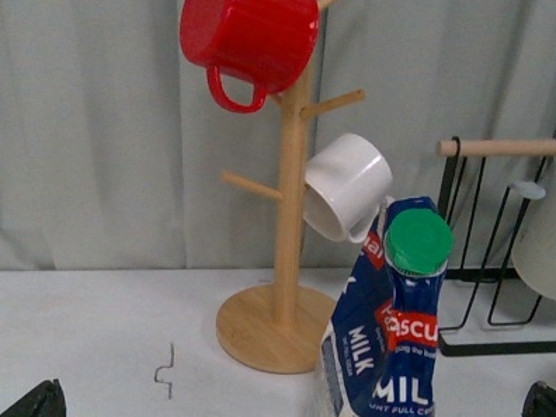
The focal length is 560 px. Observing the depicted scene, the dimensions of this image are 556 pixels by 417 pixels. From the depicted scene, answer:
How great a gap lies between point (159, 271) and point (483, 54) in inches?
15.01

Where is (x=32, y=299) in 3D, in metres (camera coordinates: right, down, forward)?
(-0.252, 0.093, 0.551)

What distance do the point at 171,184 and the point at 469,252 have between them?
12.35 inches

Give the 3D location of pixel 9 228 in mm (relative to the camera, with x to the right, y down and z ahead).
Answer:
(-276, 20, 556)

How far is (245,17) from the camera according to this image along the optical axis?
34.6 centimetres

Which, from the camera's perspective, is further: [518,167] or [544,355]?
[518,167]

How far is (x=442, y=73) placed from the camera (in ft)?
1.710

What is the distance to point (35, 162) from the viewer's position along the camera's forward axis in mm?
508

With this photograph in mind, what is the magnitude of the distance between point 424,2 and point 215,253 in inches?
11.98

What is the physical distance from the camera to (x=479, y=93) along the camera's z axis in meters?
0.537

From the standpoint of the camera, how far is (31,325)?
0.514 m

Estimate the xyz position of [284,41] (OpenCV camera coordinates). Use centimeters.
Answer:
(0.3, -10.3, 36.2)

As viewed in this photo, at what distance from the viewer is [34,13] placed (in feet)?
1.464

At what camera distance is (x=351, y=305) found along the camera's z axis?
0.332 meters

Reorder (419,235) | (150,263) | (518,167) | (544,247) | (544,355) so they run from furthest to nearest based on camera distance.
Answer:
(150,263) → (518,167) → (544,355) → (544,247) → (419,235)

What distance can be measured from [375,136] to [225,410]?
0.278 meters

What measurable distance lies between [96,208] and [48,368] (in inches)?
6.42

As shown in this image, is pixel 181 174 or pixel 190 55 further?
pixel 181 174

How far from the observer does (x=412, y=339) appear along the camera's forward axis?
0.883 feet

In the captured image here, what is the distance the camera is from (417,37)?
0.489 m

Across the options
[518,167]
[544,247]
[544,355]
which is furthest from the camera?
[518,167]

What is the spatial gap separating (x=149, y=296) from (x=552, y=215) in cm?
37.1

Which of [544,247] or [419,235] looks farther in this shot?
[544,247]
